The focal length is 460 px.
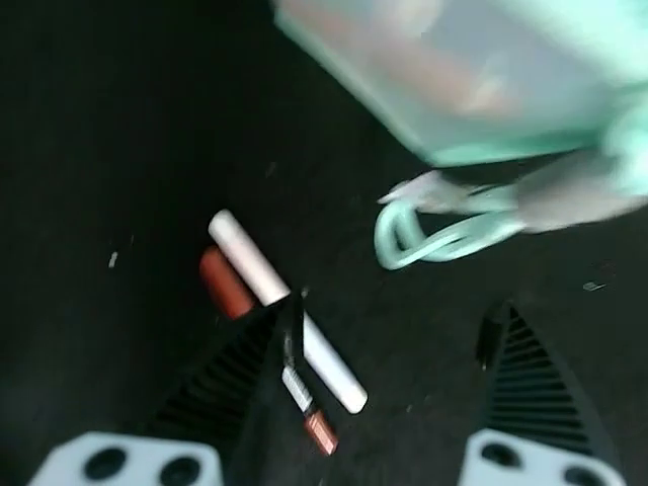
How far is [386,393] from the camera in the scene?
0.960ft

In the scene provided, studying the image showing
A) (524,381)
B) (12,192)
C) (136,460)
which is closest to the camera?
(136,460)

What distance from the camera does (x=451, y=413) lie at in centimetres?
30.1

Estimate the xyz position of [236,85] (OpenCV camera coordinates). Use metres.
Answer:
(-0.058, -0.092, 0.268)

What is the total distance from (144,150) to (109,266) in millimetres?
70

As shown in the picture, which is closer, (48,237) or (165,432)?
(165,432)

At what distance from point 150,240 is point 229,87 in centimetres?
10.0

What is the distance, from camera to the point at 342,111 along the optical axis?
278mm

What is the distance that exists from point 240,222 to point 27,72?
141mm

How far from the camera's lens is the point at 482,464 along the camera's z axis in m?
0.07

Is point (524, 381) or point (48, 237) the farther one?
point (48, 237)

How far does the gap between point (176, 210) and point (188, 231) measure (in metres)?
0.01

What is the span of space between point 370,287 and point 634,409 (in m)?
0.21

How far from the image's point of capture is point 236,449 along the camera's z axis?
0.08m

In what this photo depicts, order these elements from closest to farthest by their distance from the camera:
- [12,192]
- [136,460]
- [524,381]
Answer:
[136,460], [524,381], [12,192]

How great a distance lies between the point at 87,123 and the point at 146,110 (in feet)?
0.11

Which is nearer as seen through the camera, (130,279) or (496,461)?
(496,461)

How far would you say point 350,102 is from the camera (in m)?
0.28

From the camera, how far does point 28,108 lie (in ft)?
0.83

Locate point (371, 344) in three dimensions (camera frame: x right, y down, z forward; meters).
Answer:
(0.023, 0.064, 0.289)

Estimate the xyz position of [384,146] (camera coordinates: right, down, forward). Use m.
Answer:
(0.031, -0.060, 0.283)

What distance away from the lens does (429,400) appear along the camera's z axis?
298mm

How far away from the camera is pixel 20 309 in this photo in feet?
0.84
